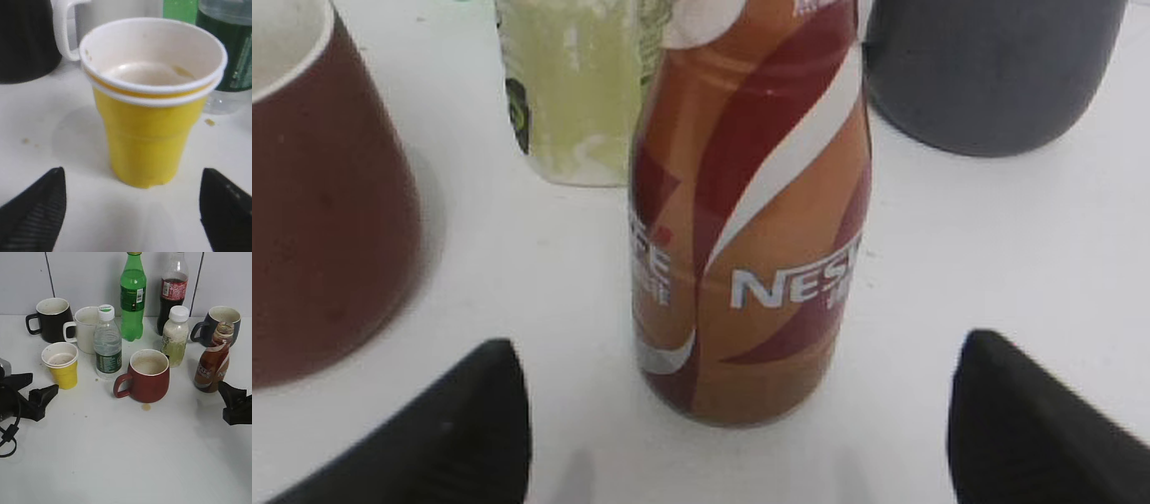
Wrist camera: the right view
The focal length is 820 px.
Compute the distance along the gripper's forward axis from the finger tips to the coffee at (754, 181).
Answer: ~50 millimeters
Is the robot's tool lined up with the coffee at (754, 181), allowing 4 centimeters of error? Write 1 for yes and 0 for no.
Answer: 1
